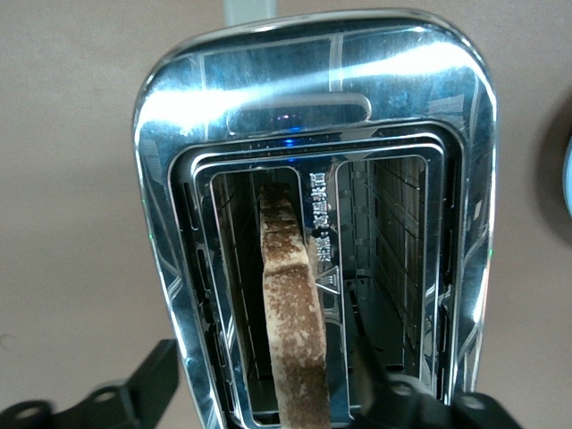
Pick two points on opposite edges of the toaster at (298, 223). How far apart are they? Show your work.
Actual size: about 15.0 cm
Opposite edges: (151, 242), (494, 199)
Size in pixels = sqrt((494 - 151)^2 + (242 - 199)^2) = 346 px
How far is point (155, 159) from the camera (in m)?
0.142
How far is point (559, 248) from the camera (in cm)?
34.2
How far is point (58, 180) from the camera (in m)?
0.333
